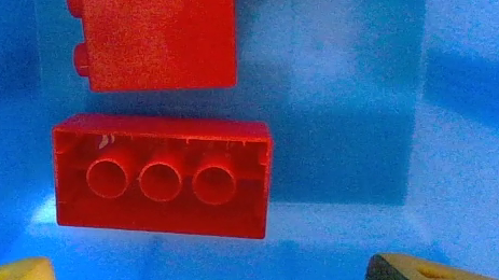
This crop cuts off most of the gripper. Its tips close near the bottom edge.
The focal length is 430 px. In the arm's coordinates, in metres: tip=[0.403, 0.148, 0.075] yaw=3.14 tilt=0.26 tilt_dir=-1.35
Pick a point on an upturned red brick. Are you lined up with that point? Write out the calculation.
Upturned red brick: at (162, 172)
Going straight down, the gripper lands at: (217, 212)
Error right in the image: about -0.017 m
Error up in the image: about 0.011 m
Image right, in the arm's axes = (cos(yaw), sin(yaw)) = (cos(3.14), sin(3.14)) = (-1.000, 0.002)
Image up, in the arm's axes = (-sin(yaw), cos(yaw)) = (-0.002, -1.000)
Move = error right * image right + error up * image up = -0.017 * (-1.000, 0.002) + 0.011 * (-0.002, -1.000) = (0.017, -0.011) m
New position = tip + move = (0.403, 0.148) + (0.017, -0.011) = (0.420, 0.137) m
Distance to move = sqrt(0.017^2 + (-0.011)^2) = 0.02025 m
Lined up (within 0.02 m)? 0.02025 >= 0.02, so no
